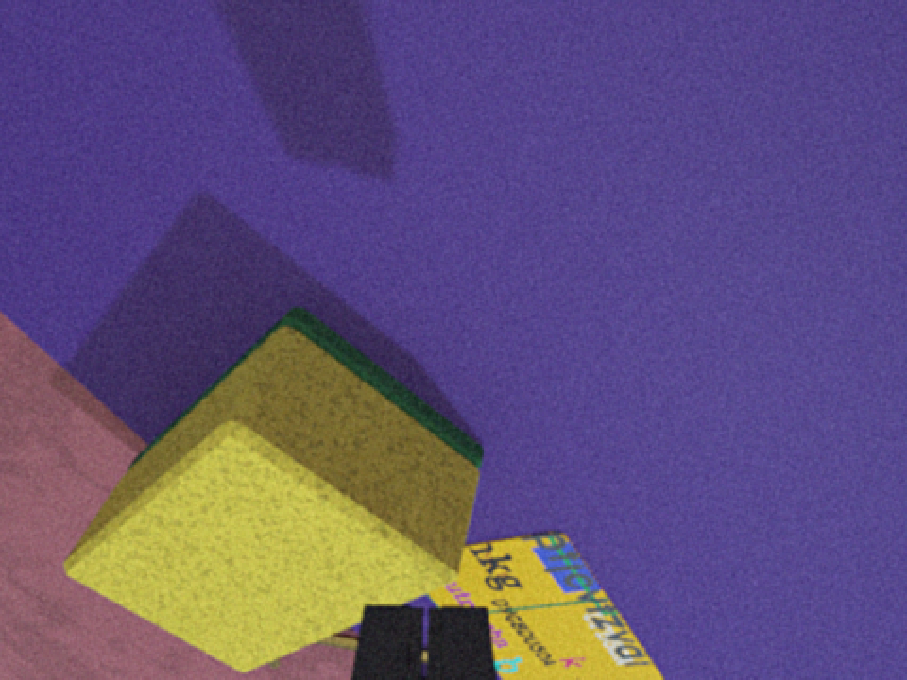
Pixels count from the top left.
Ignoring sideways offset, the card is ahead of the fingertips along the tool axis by 0.08 m.
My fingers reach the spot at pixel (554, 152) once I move 0.02 m right, 0.06 m up and 0.05 m forward.
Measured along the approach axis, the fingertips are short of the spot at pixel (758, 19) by 0.04 m.
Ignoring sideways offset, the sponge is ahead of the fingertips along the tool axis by 0.03 m.
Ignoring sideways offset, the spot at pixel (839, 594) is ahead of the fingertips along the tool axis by 0.06 m.
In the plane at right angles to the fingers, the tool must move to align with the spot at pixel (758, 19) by 0.05 m right and 0.08 m up.
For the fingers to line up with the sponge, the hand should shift 0.03 m left.
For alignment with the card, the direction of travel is right.
